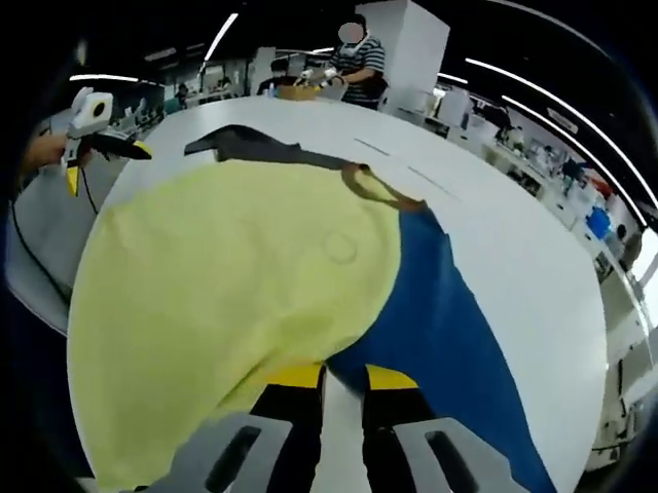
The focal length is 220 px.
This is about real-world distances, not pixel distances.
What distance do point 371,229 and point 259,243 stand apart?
0.10 metres

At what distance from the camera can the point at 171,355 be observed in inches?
3.97

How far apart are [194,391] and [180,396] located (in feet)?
0.04

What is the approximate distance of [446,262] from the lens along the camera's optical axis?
0.19 m

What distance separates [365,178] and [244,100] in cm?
134.8

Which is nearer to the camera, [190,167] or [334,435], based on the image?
[334,435]

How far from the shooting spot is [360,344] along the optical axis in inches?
5.09

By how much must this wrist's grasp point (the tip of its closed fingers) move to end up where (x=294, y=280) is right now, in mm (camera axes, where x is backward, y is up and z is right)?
(-23, 44, -43)

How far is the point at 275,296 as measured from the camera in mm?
141

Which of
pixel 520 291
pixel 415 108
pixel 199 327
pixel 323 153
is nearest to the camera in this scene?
pixel 199 327

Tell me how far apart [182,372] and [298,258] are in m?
0.12

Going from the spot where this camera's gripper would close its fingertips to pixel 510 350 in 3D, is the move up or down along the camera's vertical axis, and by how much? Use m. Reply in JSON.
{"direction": "down", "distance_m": 0.022}

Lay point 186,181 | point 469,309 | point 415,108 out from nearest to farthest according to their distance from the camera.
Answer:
point 469,309 → point 186,181 → point 415,108

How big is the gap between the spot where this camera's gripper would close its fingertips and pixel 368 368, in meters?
0.02

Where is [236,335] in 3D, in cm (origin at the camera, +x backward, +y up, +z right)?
(-11.9, -4.4, -6.4)

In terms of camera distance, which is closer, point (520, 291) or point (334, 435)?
point (334, 435)

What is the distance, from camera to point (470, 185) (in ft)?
1.27

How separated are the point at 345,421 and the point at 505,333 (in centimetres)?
16.2

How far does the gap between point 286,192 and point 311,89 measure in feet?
3.90

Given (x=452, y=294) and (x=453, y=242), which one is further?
(x=453, y=242)

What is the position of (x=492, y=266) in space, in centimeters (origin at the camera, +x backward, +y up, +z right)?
(-21.4, -0.2, 18.2)

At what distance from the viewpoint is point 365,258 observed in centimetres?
17.0

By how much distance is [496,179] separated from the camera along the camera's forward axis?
507 mm

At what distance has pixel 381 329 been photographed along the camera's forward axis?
0.451ft

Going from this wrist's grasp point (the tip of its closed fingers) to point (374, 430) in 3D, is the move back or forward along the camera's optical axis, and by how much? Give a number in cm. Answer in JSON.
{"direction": "back", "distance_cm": 6.9}

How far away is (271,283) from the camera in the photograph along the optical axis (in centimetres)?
14.7

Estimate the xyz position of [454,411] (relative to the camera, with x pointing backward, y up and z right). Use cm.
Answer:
(-10.2, -9.4, 7.3)
